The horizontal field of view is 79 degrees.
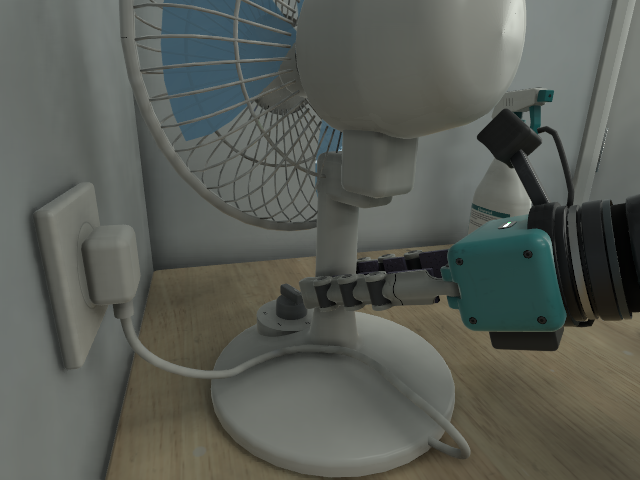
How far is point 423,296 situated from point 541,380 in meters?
0.203

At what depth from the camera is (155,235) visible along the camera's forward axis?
0.588 m

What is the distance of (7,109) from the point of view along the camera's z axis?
16.1cm

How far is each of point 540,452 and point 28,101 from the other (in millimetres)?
378

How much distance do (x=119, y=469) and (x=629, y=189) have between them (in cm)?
106.8

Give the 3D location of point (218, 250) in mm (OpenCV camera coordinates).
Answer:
(-163, 17, 625)

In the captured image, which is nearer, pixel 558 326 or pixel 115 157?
pixel 558 326

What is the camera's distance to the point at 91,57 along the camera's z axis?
0.311 m

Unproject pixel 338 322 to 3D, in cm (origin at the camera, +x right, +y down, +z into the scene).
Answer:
(1.5, 6.7, 31.6)

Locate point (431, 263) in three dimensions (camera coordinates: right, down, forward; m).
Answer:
(0.084, 0.018, 0.294)

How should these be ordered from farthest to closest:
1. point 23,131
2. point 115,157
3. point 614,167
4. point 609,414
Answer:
point 614,167 → point 115,157 → point 609,414 → point 23,131

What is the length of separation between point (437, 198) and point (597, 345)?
370mm

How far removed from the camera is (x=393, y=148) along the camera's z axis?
23.9 cm

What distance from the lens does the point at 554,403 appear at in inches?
12.83

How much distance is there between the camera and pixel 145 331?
41.9 centimetres

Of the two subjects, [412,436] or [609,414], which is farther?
[609,414]

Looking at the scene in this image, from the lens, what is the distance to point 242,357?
0.341 meters

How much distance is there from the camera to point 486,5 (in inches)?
6.95

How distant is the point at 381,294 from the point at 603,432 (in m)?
0.212

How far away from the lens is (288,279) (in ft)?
1.836

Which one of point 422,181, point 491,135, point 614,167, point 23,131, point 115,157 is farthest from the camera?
point 614,167

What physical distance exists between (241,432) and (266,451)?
0.024 m

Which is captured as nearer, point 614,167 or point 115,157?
point 115,157
